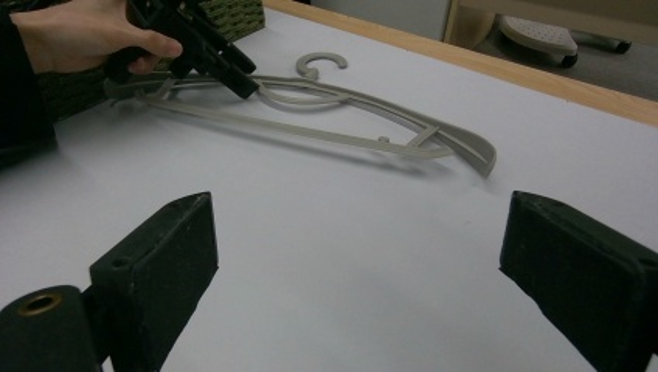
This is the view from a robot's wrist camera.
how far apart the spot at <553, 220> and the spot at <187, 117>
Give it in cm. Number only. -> 35.9
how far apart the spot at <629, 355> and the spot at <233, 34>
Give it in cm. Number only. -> 52.9
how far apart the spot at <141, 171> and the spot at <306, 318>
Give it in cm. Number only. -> 20.8
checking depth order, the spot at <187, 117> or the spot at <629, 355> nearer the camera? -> spot at <629, 355>
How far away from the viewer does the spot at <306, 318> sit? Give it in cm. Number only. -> 20.9
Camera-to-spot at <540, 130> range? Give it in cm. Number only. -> 32.6
